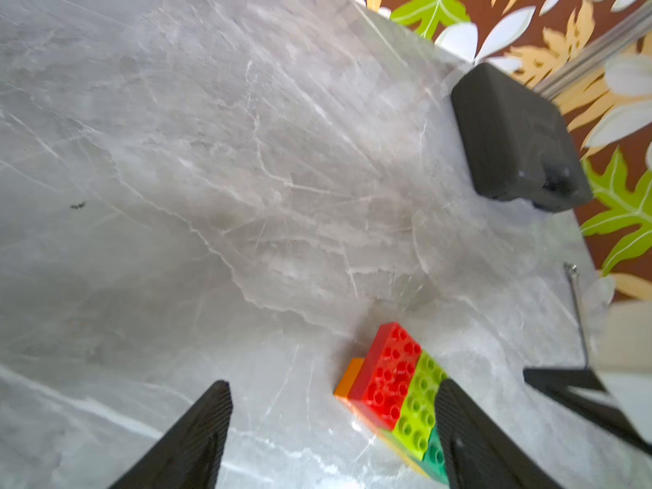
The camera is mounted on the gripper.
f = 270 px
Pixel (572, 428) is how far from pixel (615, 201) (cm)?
45.1
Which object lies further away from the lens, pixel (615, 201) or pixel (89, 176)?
pixel (615, 201)
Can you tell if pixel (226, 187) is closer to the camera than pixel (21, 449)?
No
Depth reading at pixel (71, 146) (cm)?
18.5
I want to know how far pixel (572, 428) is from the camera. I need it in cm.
34.4
